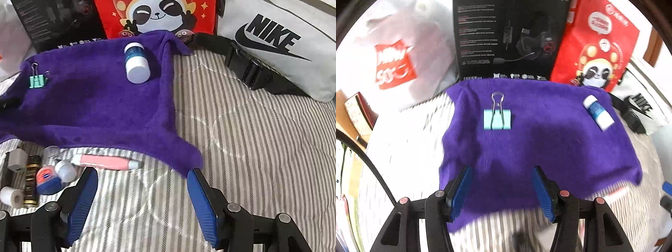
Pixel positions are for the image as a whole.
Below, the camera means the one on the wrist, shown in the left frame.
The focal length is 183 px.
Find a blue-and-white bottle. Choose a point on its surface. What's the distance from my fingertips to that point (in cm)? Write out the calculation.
Where the fingertips would meet: pixel (144, 174), depth ~ 12.9 cm
Blue-and-white bottle: pixel (135, 62), depth ~ 26.8 cm
Ahead = object depth - fingertip depth = 26.8 - 12.9 = 13.9 cm
Right of the fingertips ~ -1.2 cm
Down from the fingertips ~ -13.0 cm
Straight-line distance = sqrt(ahead**2 + right**2 + down**2) = sqrt(13.9**2 + (-1.2)**2 + (-13.0)**2) = 19.1 cm
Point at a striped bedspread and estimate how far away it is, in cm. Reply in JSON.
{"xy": [258, 160], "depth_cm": 19.0}
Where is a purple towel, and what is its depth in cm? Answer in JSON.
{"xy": [91, 105], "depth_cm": 28.1}
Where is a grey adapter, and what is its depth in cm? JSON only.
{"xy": [17, 160], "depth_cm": 22.4}
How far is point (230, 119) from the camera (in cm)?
23.0
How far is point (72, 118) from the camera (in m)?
0.274
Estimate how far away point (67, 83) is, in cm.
32.6
